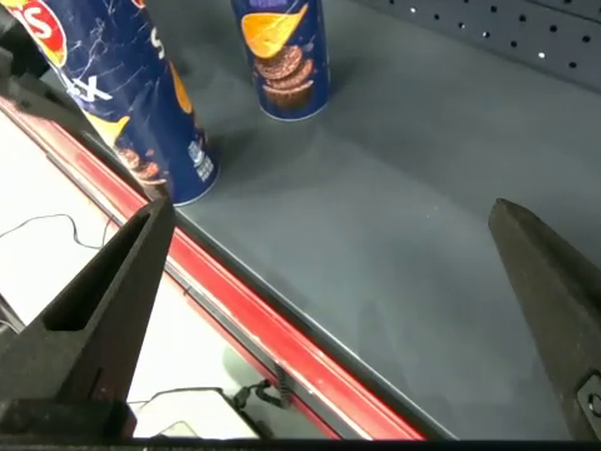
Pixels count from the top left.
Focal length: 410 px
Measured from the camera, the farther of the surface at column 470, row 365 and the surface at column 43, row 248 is the surface at column 43, row 248.
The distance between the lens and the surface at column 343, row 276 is 28 centimeters.
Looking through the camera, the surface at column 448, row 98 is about 34 centimeters away.
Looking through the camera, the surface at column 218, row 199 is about 32 centimeters away.
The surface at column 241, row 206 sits 32 centimeters from the camera.
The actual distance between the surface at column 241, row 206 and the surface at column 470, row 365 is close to 19 centimeters.
